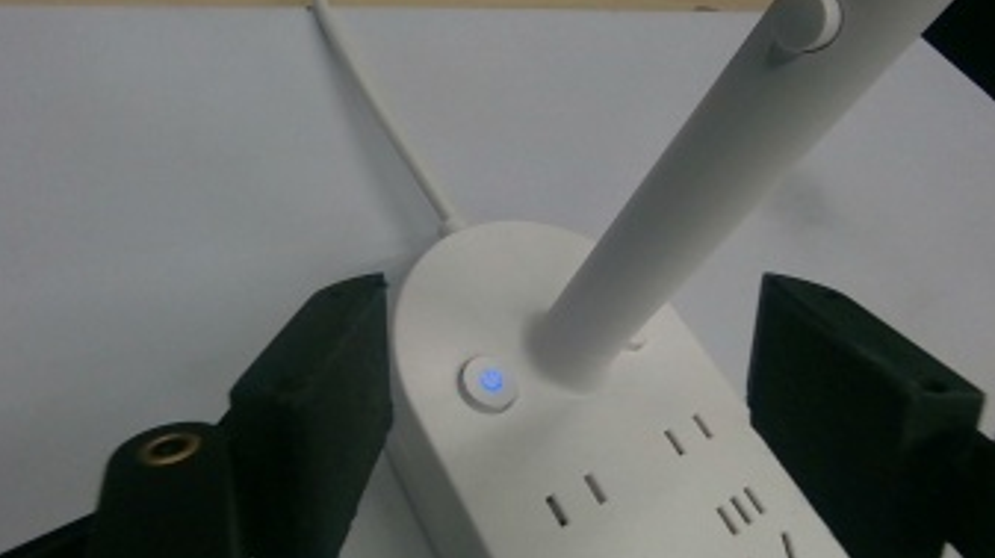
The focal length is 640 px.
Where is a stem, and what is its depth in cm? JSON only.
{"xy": [686, 205], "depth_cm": 12.9}
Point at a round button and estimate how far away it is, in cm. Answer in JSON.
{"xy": [488, 385], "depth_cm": 16.8}
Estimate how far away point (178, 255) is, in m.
0.194
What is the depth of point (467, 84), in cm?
30.0
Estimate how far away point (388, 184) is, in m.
0.243
